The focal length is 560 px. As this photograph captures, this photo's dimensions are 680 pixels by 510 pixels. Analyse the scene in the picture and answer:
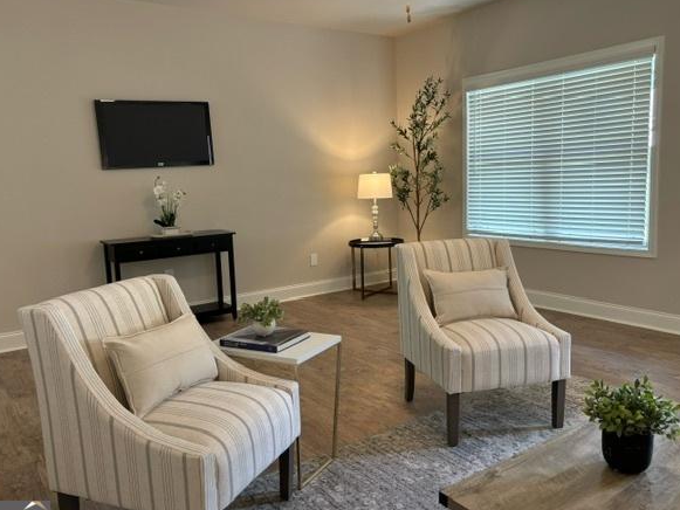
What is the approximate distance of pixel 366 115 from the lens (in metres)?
6.04

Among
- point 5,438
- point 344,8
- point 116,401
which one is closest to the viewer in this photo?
point 116,401

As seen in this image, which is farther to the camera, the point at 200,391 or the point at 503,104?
the point at 503,104

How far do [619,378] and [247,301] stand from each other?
3.32 metres

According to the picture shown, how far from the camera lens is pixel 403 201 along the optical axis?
5809 mm

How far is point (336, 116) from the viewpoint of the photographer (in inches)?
229

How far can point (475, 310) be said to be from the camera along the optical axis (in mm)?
2835

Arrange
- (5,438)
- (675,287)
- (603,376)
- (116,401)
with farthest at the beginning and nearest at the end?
(675,287), (603,376), (5,438), (116,401)

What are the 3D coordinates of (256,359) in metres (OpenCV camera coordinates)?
(-0.33, 0.42, 2.23)

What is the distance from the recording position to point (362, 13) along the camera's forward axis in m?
5.16

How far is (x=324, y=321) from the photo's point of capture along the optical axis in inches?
189

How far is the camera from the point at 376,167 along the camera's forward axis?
6.19m

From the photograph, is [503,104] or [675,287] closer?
[675,287]

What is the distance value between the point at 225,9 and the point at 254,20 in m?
0.36

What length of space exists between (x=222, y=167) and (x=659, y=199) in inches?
142

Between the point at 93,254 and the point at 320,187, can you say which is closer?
the point at 93,254

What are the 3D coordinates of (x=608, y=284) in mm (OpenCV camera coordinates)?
(2132, 237, 4439)

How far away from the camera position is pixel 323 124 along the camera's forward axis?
18.8ft

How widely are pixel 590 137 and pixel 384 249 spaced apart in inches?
102

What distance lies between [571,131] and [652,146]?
0.68 m

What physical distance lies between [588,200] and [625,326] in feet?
3.39

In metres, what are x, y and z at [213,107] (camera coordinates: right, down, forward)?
(-1.15, -1.34, 5.05)

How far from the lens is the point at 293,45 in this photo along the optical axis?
215 inches
